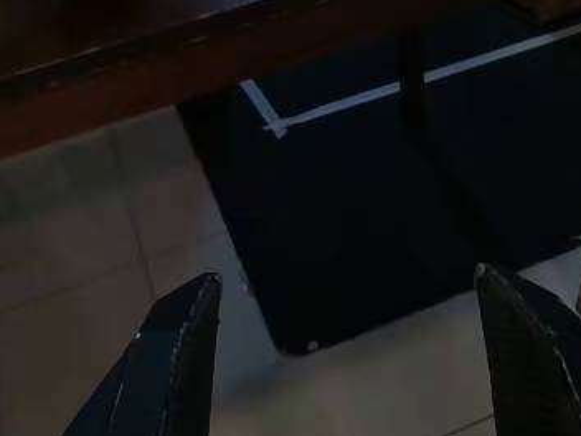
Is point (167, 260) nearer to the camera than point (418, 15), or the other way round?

point (418, 15)

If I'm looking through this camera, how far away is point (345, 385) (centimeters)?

about 102.1 cm

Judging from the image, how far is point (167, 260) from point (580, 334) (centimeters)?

about 121.4 cm

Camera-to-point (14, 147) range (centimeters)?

about 49.9 cm

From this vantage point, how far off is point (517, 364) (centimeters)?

about 9.3 cm

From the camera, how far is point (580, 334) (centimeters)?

about 8.3 cm

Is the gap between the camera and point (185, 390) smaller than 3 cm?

no

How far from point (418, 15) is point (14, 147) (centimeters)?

about 33.3 cm

